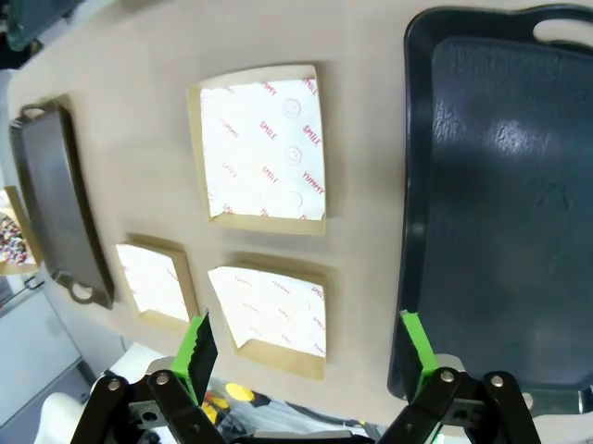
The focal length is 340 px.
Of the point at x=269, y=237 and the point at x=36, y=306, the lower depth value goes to the point at x=269, y=237.
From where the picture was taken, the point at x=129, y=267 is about 456 millimeters away.
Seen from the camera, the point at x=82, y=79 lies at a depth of 377 millimeters.
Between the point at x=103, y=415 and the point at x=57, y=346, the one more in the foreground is the point at x=103, y=415.
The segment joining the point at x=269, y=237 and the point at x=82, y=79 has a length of 361 millimeters.
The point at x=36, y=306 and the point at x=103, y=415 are 4182 millimeters apart.
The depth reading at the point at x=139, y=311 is 510 millimeters.
